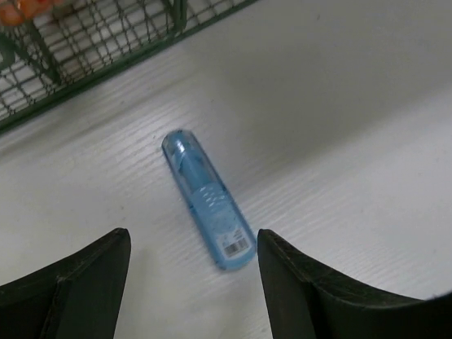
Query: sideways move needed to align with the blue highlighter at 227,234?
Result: Right 0.018 meters.
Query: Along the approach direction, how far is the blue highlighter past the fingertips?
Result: 0.014 meters.
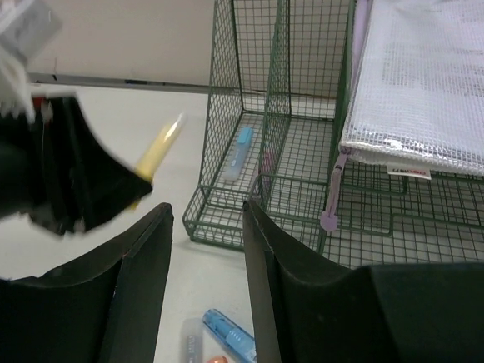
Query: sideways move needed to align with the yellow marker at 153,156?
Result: Left 0.054 meters.
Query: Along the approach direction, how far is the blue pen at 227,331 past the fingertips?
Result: 0.007 meters.
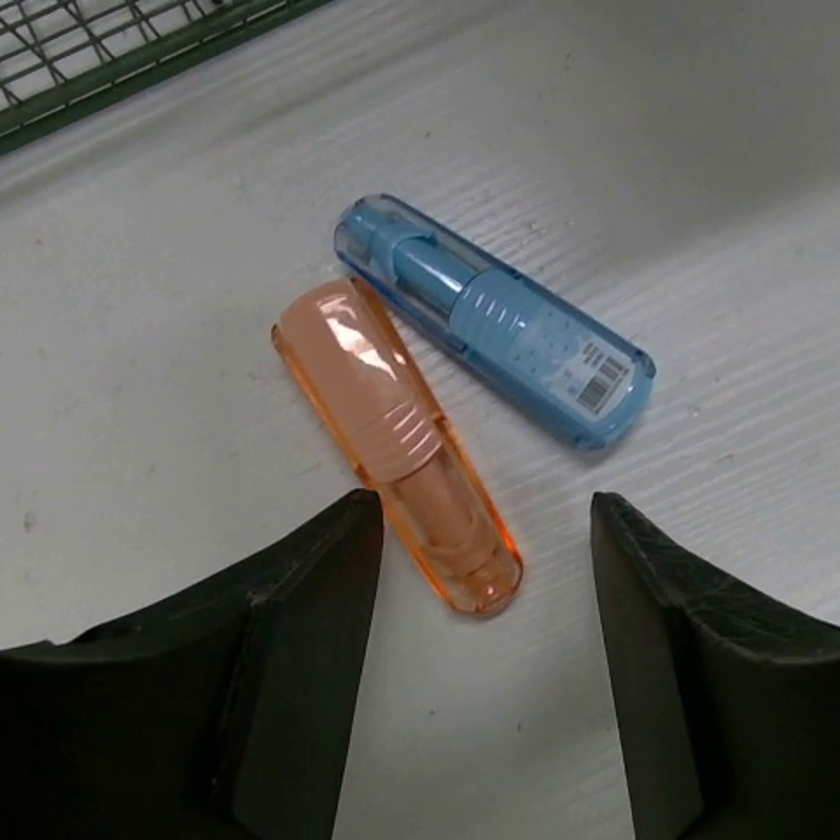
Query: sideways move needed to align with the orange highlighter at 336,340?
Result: Left 0.034 meters.
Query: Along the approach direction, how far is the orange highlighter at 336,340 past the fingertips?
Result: 0.035 meters.
